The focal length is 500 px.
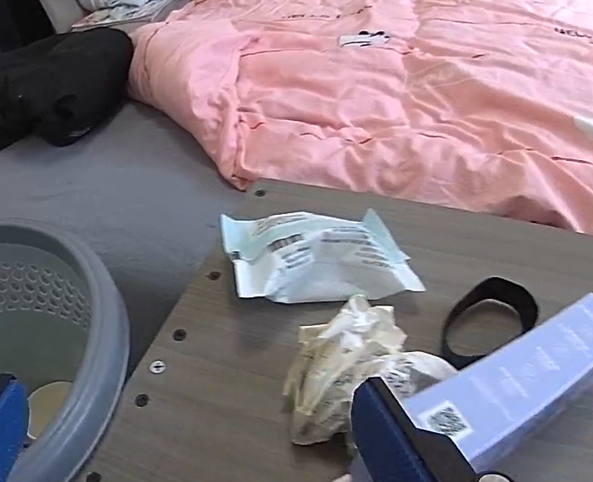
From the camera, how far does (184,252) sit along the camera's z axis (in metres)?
0.537

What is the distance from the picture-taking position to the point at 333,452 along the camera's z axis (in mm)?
224

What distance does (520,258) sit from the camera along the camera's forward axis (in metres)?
0.305

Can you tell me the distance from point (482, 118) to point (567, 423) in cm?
47.2

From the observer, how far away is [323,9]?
1.018 meters

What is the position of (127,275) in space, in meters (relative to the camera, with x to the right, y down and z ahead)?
(-0.185, 0.038, 0.531)

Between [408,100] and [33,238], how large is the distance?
52.4 centimetres

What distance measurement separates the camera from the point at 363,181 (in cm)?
55.4

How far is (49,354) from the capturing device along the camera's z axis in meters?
0.409

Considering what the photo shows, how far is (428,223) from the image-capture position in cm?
33.4

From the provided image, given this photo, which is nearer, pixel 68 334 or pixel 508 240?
pixel 508 240

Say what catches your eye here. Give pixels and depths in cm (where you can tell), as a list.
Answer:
- teal-white pouch (312, 256): 28.0 cm
- lilac box (526, 384): 17.4 cm
- black ring (488, 320)
- pink duvet (477, 95): 62.8 cm

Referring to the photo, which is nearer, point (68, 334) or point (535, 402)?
point (535, 402)

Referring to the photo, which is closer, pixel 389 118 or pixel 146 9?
pixel 389 118

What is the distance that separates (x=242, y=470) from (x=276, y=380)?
5.2 cm

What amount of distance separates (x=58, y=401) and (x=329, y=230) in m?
0.315

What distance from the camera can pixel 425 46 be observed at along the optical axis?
0.754m

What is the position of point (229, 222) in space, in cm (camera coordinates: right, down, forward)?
(-4.1, -1.1, 30.8)
